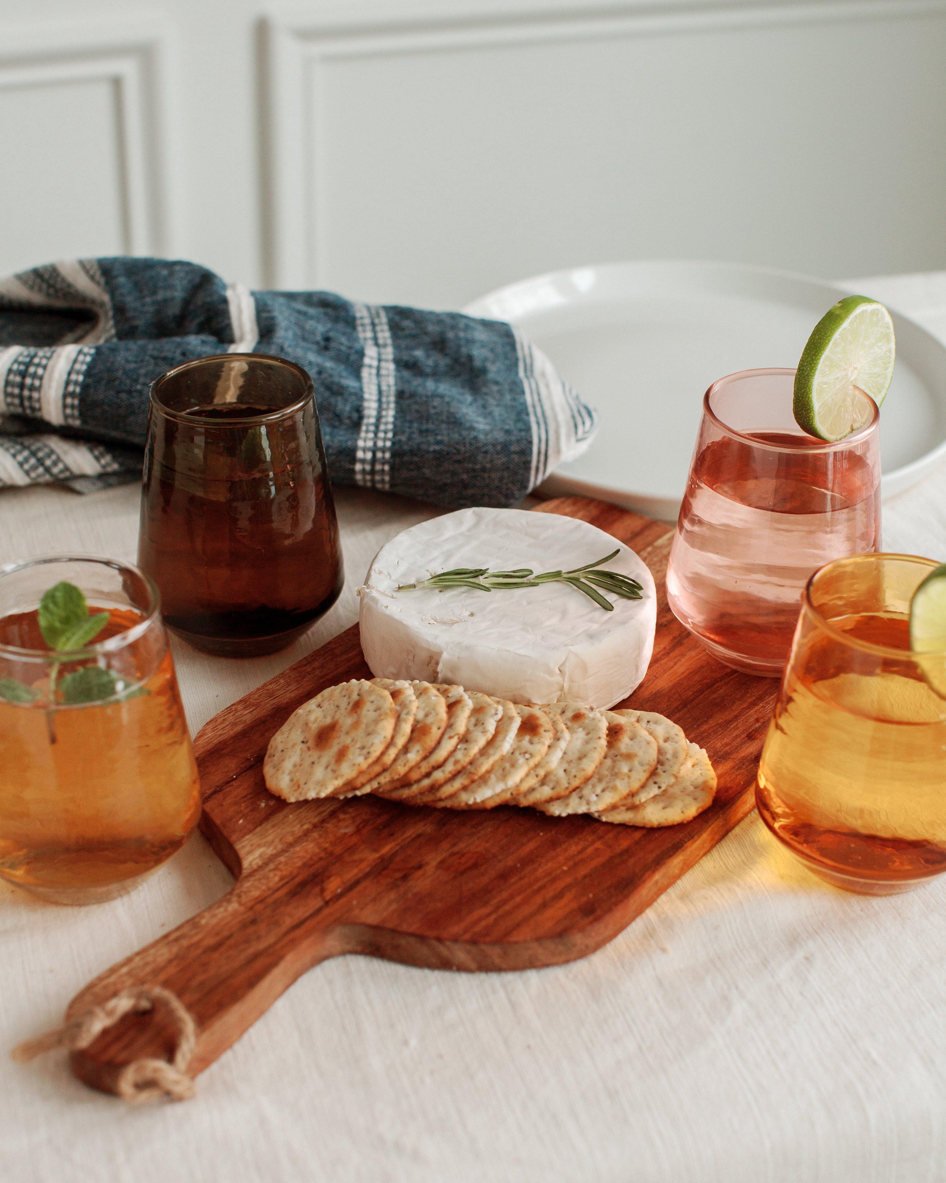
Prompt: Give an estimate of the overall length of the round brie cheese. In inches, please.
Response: 4.4

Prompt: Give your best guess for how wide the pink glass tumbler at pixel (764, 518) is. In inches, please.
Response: 3.0

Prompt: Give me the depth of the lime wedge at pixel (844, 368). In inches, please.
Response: 25.0

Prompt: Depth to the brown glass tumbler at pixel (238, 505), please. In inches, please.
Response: 24.9

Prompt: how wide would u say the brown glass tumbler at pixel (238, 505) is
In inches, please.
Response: 2.8

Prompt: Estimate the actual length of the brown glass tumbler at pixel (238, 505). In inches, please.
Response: 4.5

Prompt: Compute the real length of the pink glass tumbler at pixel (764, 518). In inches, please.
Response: 4.6

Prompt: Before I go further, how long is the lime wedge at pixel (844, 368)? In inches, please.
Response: 2.1

